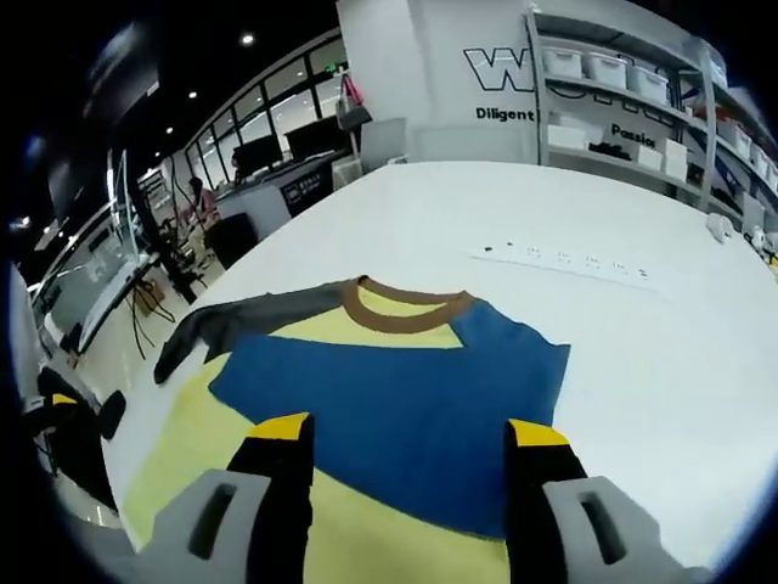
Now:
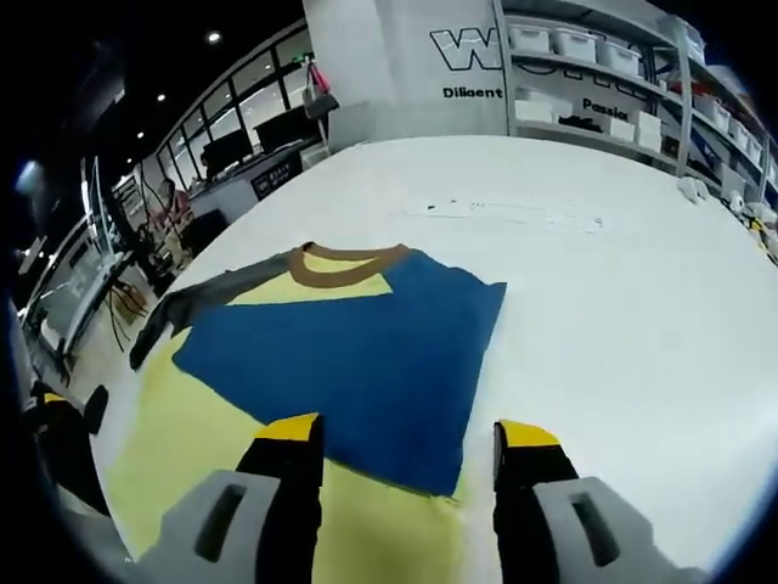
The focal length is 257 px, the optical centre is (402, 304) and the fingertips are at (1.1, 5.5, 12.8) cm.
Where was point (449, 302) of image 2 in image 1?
[518, 362]
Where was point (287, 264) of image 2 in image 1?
[340, 297]
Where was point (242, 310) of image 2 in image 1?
[290, 344]
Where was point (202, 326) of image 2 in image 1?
[242, 354]
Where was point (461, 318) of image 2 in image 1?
[529, 380]
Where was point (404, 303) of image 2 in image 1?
[473, 359]
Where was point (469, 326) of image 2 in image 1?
[538, 389]
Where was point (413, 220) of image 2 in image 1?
[470, 262]
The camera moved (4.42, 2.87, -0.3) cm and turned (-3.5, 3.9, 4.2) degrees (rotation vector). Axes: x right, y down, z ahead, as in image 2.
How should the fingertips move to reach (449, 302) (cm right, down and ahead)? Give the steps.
Match in image 1: (518, 362)
Lens distortion: too large to triangulate
Estimated depth ≈ 19.2 cm
Right of the camera = (x - centre x) * depth / focal length = (449 - 402) * 19.2 / 257 = 3.5 cm
Down from the camera = (y - centre y) * depth / focal length = (302 - 304) * 19.2 / 257 = -0.1 cm
Offset = (right, down, depth) - fingertips = (3.5, -0.1, 19.2) - (1.1, 5.5, 12.8) = (2.4, -5.6, 6.4) cm
Would the fingertips close on that exact spot? no
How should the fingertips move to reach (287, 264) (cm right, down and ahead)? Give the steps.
Match in image 1: (340, 297)
Lens distortion: too large to triangulate
Estimated depth ≈ 28.0 cm
Right of the camera ≈ -13.6 cm
Down from the camera ≈ -4.7 cm
Offset = (right, down, depth) - fingertips = (-13.6, -4.7, 28.0) - (1.1, 5.5, 12.8) = (-14.7, -10.2, 15.2) cm
Would the fingertips close on that exact spot? no
